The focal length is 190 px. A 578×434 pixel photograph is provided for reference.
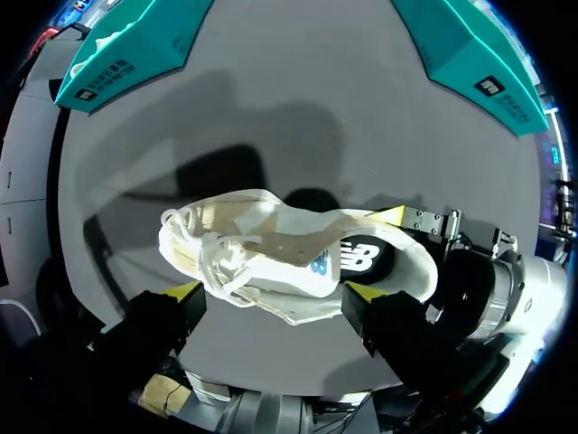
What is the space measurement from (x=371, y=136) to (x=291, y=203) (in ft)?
0.437

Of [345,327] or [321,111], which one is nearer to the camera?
[321,111]

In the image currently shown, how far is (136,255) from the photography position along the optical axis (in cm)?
26.2

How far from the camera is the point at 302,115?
212 millimetres

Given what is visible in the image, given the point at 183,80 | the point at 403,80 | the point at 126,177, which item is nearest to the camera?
the point at 403,80

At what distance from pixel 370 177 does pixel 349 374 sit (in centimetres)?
34.2

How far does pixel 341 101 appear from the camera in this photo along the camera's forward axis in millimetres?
204

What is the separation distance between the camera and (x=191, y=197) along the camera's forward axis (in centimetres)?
23.8

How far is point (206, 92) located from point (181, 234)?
0.205 meters

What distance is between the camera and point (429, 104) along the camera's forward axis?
185 mm

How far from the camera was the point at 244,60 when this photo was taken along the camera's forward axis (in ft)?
0.683

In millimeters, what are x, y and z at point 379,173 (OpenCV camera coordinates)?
(119, -53, 209)

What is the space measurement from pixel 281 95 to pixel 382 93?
13.9 cm

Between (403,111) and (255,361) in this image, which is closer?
(403,111)

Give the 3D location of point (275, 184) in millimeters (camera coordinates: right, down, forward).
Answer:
(-8, -37, 225)

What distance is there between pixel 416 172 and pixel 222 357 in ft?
1.416

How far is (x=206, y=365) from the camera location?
276mm

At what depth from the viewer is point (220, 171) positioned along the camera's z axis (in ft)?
0.754

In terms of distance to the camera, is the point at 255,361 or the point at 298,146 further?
the point at 255,361

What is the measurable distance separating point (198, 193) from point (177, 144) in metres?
0.084

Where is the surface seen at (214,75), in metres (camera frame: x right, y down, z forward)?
(-0.102, -0.210, 0.215)

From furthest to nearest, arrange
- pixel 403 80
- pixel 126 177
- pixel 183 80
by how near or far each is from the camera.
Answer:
pixel 126 177
pixel 183 80
pixel 403 80

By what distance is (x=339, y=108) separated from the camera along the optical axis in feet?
0.674
